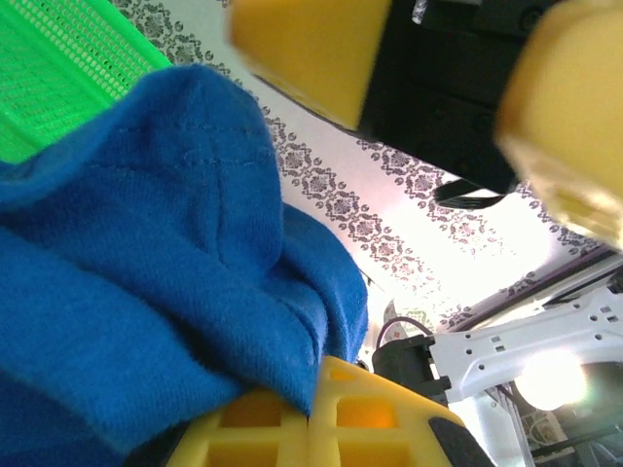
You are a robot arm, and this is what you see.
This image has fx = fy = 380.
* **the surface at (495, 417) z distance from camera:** 31 in.
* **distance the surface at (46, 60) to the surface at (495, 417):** 39 in.
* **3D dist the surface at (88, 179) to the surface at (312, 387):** 2 in.
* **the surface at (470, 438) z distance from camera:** 2 in.
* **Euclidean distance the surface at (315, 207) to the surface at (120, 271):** 25 in.
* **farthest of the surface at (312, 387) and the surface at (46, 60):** The surface at (46, 60).
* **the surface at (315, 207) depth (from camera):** 27 in.
